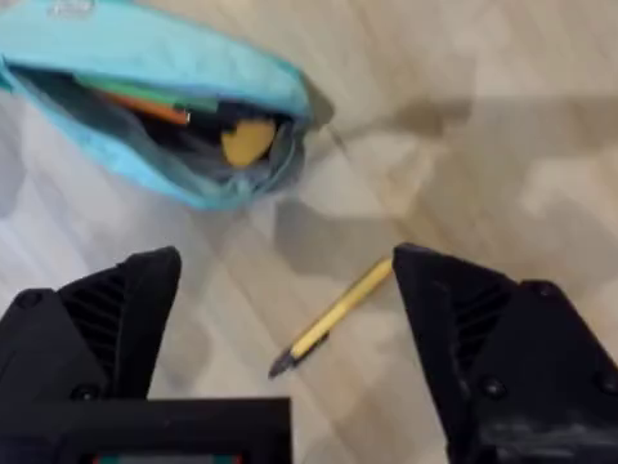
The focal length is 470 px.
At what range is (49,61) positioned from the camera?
279 mm

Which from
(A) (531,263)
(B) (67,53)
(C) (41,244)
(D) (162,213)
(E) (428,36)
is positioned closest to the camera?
(B) (67,53)

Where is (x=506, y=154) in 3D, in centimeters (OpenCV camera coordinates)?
(13.3, -5.3, 32.6)

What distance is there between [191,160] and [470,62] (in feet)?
0.65

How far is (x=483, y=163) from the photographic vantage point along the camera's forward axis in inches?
12.99

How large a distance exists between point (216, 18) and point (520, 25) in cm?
20.7

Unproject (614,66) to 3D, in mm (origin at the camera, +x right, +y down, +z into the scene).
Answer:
(190, -103, 302)

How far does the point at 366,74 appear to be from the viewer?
1.082 ft

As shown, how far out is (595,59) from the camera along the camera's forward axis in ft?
0.99

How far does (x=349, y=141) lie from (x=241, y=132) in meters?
0.08

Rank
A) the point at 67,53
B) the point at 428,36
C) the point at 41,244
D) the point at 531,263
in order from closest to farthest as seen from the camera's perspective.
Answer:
the point at 67,53 < the point at 428,36 < the point at 531,263 < the point at 41,244

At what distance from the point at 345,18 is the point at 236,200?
0.15 metres

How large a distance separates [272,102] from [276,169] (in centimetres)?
4.7

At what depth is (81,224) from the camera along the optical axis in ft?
1.32

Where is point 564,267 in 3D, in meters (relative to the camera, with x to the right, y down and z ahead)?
(0.177, 0.024, 0.337)

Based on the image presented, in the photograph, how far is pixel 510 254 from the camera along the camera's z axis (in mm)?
341

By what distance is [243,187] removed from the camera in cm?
30.2

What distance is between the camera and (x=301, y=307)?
0.38 metres

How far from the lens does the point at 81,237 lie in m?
0.41

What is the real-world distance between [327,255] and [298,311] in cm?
5.4

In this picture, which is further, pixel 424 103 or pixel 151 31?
pixel 424 103

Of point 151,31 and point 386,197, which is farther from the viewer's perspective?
point 386,197
